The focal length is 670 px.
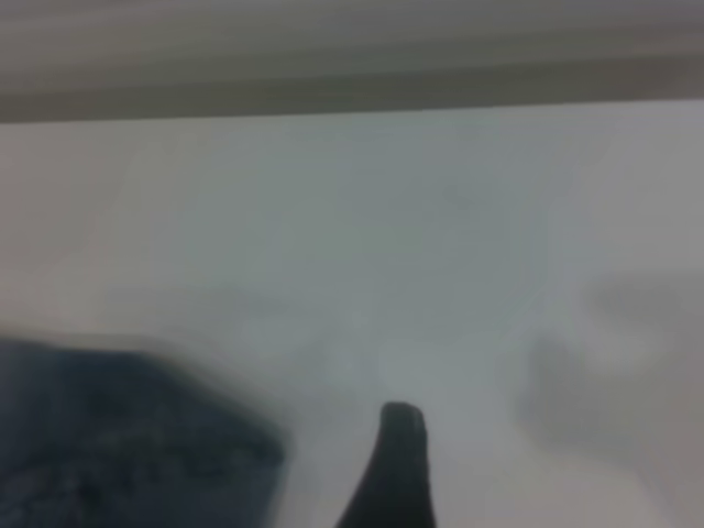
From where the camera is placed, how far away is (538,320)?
43.4 centimetres

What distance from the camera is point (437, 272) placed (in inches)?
17.85

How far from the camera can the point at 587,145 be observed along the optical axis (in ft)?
1.457

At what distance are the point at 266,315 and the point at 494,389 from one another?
0.539ft

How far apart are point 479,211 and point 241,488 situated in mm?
245

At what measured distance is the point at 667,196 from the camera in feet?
1.402

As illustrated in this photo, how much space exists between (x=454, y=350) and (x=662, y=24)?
25.4 centimetres

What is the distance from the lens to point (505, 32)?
0.462m

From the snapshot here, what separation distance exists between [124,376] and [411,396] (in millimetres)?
204

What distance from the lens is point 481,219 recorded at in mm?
452

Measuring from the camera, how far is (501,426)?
1.408 feet

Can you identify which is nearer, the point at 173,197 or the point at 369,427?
the point at 369,427

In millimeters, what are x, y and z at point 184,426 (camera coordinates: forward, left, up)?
(465, 112, -107)

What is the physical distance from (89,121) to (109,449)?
0.257 m

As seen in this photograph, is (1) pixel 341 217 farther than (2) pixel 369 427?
Yes

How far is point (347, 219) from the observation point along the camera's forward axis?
0.472 meters

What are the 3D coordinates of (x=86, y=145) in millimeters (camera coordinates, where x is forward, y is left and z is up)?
(528, 203, 99)

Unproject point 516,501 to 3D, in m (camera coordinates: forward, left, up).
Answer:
(0.418, -0.105, -0.142)

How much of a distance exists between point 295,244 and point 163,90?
0.170m

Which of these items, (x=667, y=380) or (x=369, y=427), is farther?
(x=667, y=380)

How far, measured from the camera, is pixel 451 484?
0.428 metres
